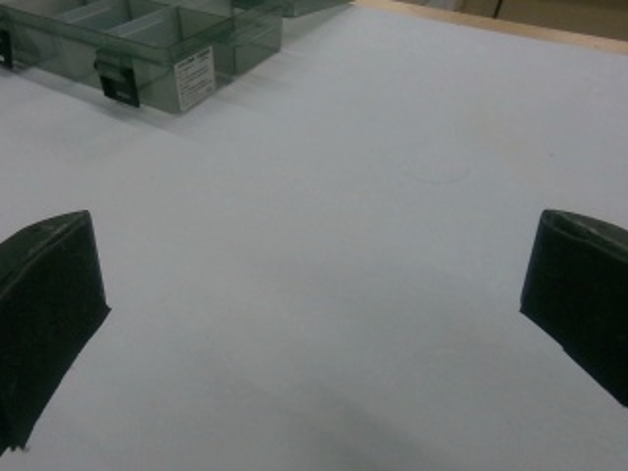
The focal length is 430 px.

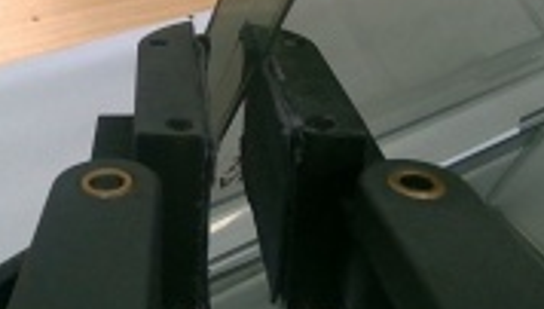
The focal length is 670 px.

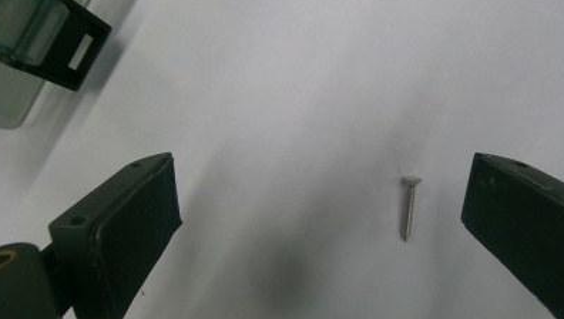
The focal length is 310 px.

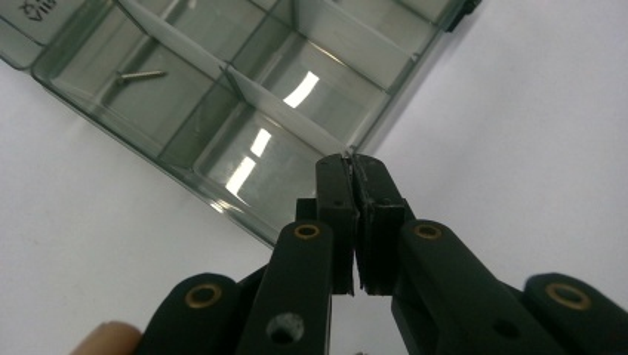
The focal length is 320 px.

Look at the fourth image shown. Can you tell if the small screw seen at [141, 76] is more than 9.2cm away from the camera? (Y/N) Y
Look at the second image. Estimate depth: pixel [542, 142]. approximately 24.4cm
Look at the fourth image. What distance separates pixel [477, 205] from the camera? approximately 17.6cm
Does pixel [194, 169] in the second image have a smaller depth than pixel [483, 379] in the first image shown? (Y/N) Y
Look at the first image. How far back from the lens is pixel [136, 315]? approximately 15.7cm
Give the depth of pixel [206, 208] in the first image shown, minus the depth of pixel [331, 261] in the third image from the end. 11.4cm
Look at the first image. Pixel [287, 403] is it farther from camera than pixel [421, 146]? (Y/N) N
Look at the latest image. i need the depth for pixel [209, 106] approximately 14.3cm
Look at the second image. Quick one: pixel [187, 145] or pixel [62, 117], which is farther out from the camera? pixel [62, 117]
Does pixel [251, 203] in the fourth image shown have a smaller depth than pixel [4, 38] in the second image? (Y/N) Y
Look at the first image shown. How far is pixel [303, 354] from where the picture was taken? approximately 15.0cm
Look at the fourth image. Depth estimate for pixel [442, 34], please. approximately 18.2cm
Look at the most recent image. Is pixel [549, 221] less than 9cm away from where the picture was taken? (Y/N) N
